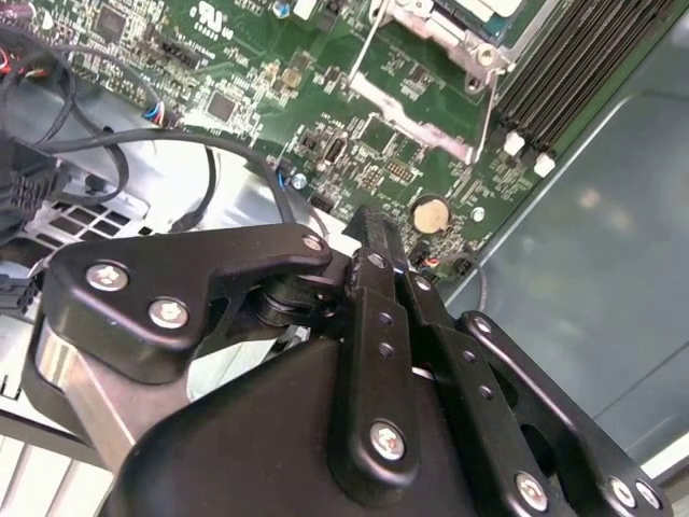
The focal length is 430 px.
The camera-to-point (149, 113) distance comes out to 0.195 meters.
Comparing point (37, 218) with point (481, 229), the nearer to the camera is point (37, 218).
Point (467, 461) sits 0.073 meters from the camera.
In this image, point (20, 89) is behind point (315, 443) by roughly 0.154 meters.
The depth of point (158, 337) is 0.064 meters.
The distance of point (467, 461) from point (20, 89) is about 0.267 meters.
